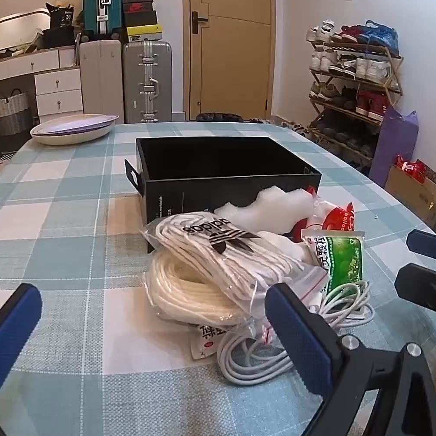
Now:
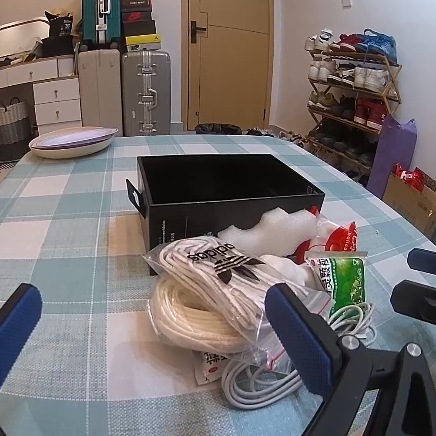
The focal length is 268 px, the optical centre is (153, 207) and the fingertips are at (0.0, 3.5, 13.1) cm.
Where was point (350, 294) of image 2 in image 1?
[347, 273]
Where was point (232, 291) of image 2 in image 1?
[226, 261]
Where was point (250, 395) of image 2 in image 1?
[247, 370]
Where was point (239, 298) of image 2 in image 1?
[233, 268]
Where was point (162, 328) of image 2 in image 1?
[158, 301]
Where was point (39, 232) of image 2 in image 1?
[39, 214]
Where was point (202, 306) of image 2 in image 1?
[198, 278]
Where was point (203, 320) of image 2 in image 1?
[199, 293]
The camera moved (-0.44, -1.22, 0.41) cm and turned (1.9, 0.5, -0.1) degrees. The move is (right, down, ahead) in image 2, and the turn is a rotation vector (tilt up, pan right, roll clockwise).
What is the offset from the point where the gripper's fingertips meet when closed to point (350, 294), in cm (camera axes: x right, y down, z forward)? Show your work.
Same point in image 1: (347, 273)
Lens distortion: too large to triangulate
Estimated depth ≈ 16.8 cm
Right of the camera ≈ 16.2 cm
Down from the camera ≈ 7.2 cm
From the fingertips = (right, down, depth) - fingertips = (16.2, 7.2, 16.8) - (0.0, 3.5, 13.1) = (16.2, 3.7, 3.7) cm
If I closed now, would that point be between the fingertips? no
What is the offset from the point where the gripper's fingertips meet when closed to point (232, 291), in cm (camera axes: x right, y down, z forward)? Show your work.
Same point in image 1: (226, 261)
Lens distortion: too large to triangulate
Estimated depth ≈ 14.5 cm
Right of the camera ≈ 4.6 cm
Down from the camera ≈ 4.8 cm
From the fingertips = (right, down, depth) - fingertips = (4.6, 4.8, 14.5) - (0.0, 3.5, 13.1) = (4.6, 1.3, 1.4) cm
If I closed now, would that point be between the fingertips? maybe
